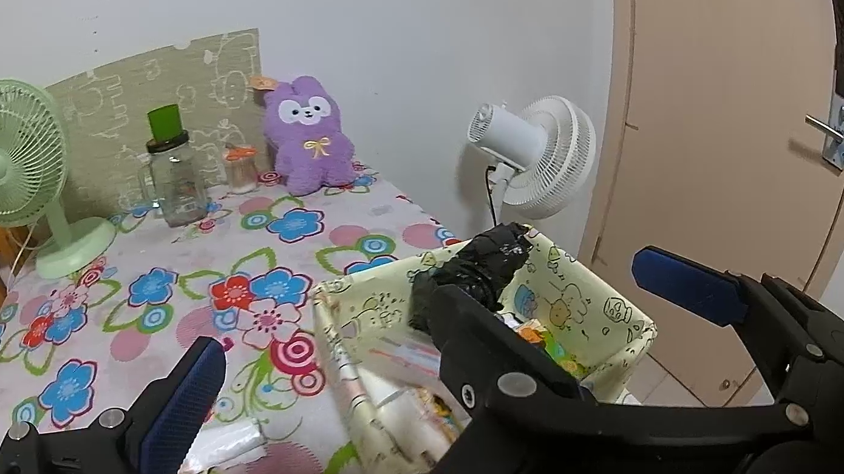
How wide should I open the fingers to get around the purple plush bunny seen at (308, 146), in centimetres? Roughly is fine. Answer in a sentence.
The width across the purple plush bunny seen at (308, 146) works out to 13 centimetres.

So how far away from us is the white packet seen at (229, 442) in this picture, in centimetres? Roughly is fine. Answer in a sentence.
The white packet seen at (229, 442) has a depth from the camera of 24 centimetres.

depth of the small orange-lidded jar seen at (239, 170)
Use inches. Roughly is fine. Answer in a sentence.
Relative to the camera, the small orange-lidded jar seen at (239, 170) sits at a depth of 24 inches.

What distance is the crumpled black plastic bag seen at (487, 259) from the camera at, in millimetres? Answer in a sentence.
Along the camera's viewing axis, the crumpled black plastic bag seen at (487, 259) is 261 millimetres out.

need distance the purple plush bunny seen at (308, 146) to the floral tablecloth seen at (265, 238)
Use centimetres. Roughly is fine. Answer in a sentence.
The Euclidean distance from the purple plush bunny seen at (308, 146) to the floral tablecloth seen at (265, 238) measures 18 centimetres.

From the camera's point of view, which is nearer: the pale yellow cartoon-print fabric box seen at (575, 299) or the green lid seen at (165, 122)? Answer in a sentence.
Between the pale yellow cartoon-print fabric box seen at (575, 299) and the green lid seen at (165, 122), the one more in the foreground is the pale yellow cartoon-print fabric box.

